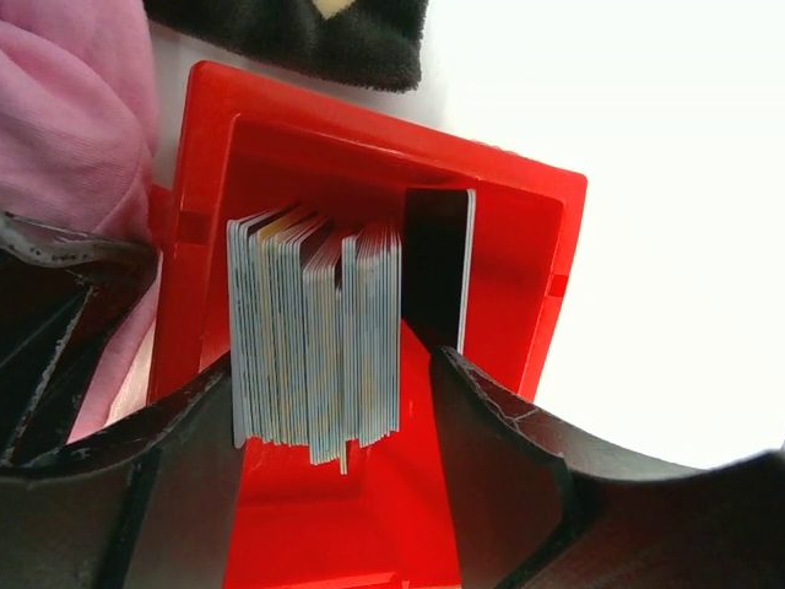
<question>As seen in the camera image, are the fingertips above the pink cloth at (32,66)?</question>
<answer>no</answer>
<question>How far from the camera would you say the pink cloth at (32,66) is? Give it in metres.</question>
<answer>about 0.118 m</answer>
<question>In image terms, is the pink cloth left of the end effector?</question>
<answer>yes</answer>
